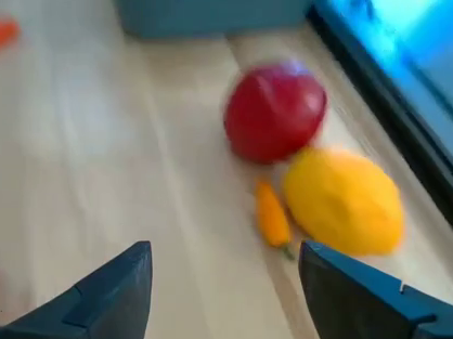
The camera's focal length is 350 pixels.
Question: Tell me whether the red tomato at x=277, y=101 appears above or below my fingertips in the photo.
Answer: The red tomato at x=277, y=101 appears above the fingertips in the photo.

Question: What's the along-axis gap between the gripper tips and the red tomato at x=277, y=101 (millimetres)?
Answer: Estimated 128mm.

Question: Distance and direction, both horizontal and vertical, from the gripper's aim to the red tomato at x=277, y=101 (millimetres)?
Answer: 38mm to the right and 35mm up to line up with the red tomato at x=277, y=101.

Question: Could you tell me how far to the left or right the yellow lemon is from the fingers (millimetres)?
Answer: That's 68mm to the right.

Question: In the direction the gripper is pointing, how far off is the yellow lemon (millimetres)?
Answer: 87mm ahead.

